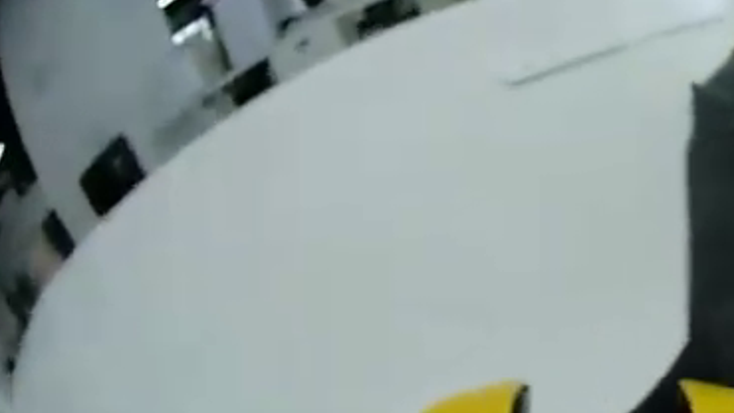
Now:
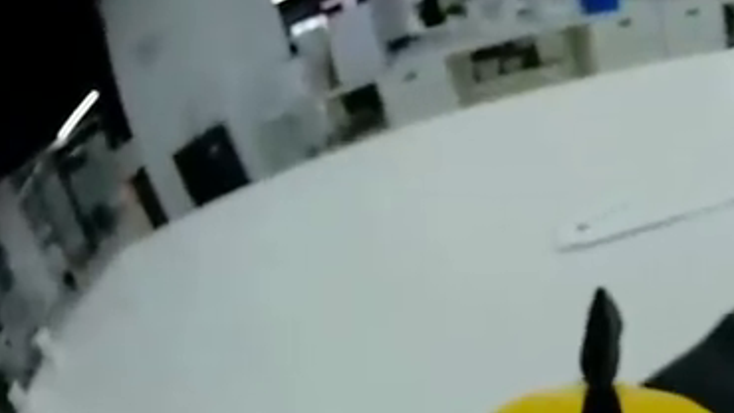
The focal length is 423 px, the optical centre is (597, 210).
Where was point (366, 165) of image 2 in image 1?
[282, 102]
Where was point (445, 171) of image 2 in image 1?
[369, 76]
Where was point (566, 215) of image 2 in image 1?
[507, 66]
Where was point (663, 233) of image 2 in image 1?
[607, 58]
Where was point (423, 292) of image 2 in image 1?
[376, 149]
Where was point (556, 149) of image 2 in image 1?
[478, 36]
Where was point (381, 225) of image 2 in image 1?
[314, 127]
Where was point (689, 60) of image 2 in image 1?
out of view
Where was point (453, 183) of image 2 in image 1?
[380, 79]
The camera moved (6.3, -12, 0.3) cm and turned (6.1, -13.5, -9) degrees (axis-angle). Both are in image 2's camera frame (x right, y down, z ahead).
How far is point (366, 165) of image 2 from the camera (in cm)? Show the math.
Same point in image 1: (282, 102)
Lens distortion: too large to triangulate
Depth: about 75.4 cm
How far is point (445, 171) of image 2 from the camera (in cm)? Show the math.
Same point in image 1: (369, 76)
Lens distortion: too large to triangulate
Depth: about 63.0 cm
